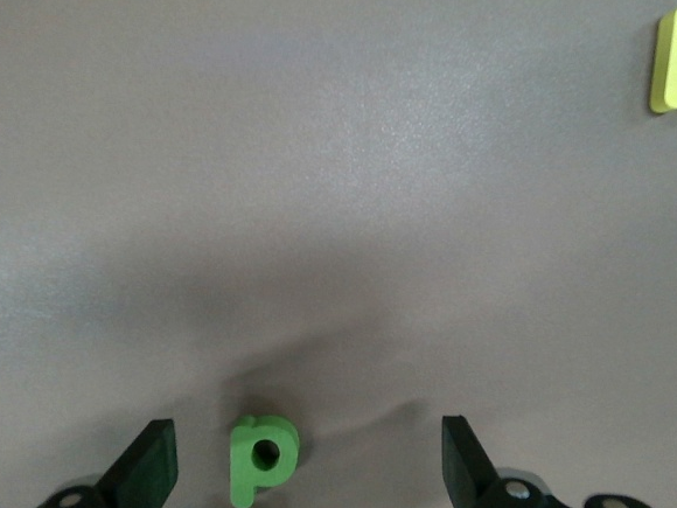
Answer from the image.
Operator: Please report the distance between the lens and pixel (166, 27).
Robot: About 15.2 cm
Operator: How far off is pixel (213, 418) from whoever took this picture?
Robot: About 16.6 cm
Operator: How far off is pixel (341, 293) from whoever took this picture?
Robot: About 16.2 cm
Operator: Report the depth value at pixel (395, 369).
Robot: About 16.6 cm
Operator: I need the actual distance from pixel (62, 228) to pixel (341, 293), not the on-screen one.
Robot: About 10.1 cm
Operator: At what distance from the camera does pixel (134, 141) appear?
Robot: About 15.5 cm
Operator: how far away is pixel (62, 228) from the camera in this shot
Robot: About 15.7 cm
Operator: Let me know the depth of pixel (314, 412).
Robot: About 16.7 cm
